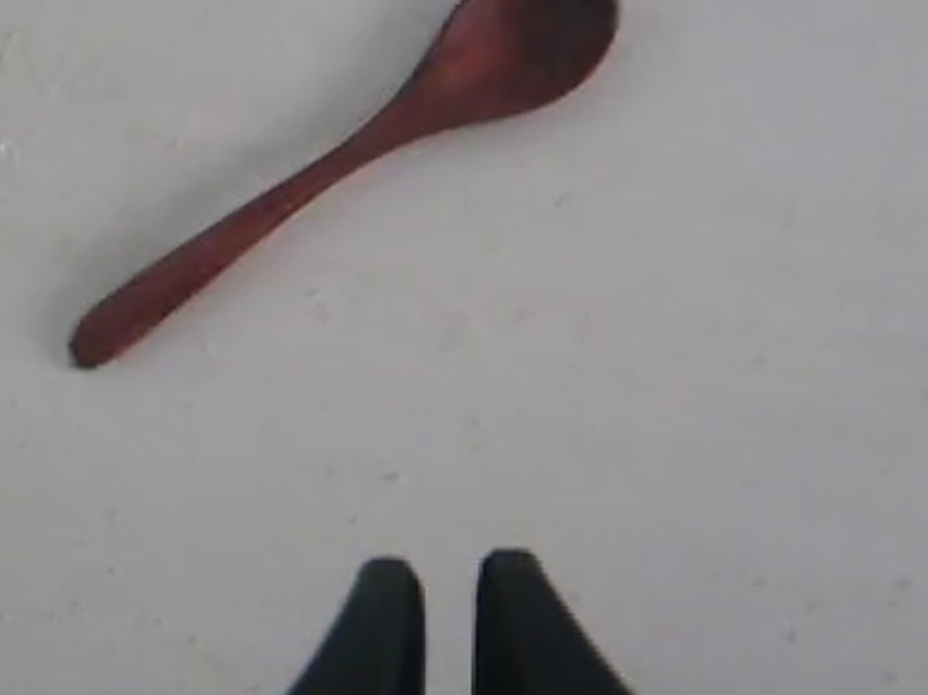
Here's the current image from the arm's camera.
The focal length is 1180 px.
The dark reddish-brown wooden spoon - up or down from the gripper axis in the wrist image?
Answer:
Up.
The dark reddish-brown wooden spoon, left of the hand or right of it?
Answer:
Right.
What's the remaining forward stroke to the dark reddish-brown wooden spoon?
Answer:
Approximately 22.9 cm.
